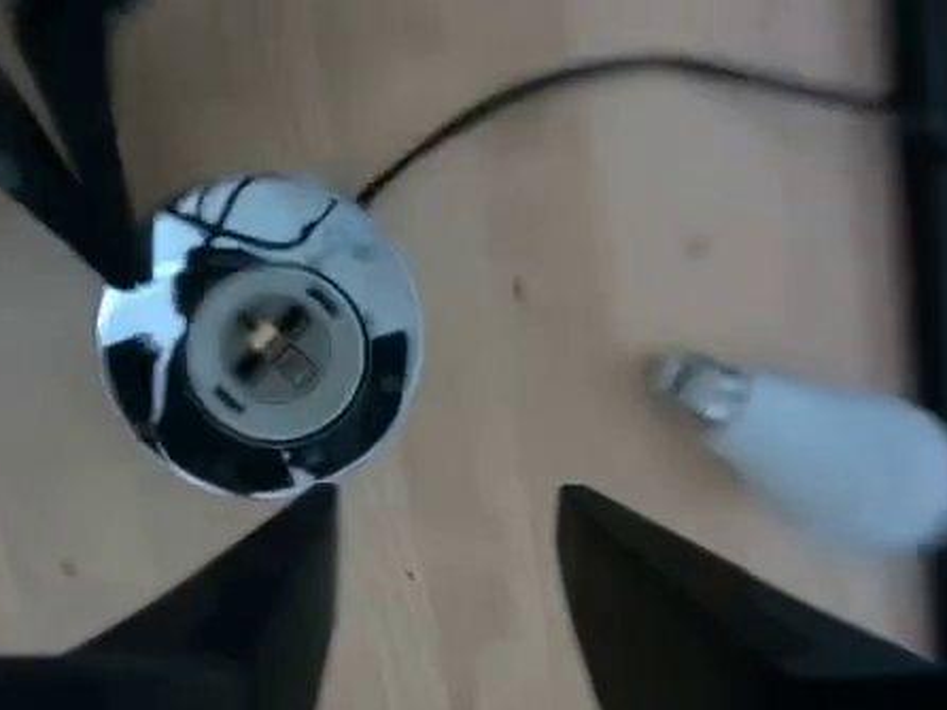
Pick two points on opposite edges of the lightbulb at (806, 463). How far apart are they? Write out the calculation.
Actual size ≈ 5.3 cm
Edges: (793, 517), (826, 387)
Apparent size = √((826 − 793)² + (517 − 387)²) = 134 px
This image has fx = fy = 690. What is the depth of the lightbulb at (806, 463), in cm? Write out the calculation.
Depth = focal length × actual size ÷ apparent size = 690 × 5.3 ÷ 134 = 27.3 cm
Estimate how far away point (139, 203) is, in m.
0.218
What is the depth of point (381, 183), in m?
0.235
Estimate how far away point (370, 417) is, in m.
0.233
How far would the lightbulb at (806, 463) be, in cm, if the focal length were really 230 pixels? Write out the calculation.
Depth = focal length × actual size ÷ apparent size = 230 × 5.3 ÷ 134 = 9.1 cm
